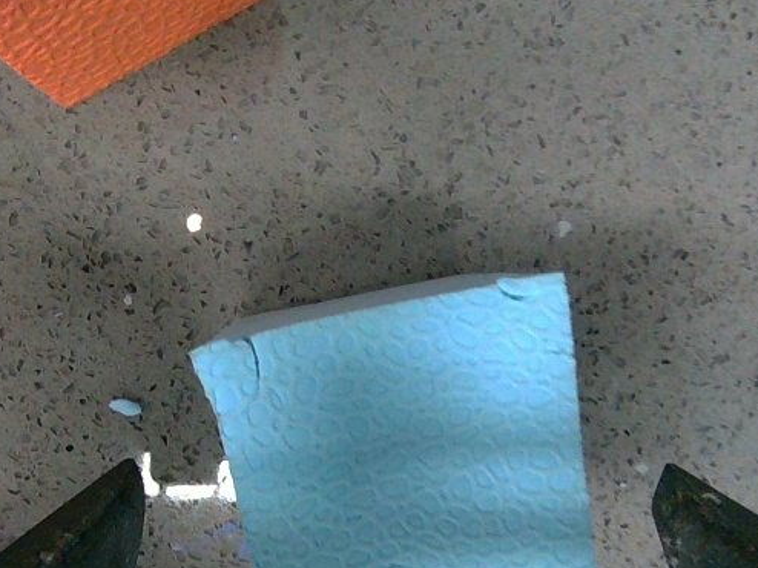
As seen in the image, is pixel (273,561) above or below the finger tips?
Below.
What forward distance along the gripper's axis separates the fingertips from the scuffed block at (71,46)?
6 cm.
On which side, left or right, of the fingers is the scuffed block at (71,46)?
Left.
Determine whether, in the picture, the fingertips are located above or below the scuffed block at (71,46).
Below.
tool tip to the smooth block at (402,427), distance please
1 cm.
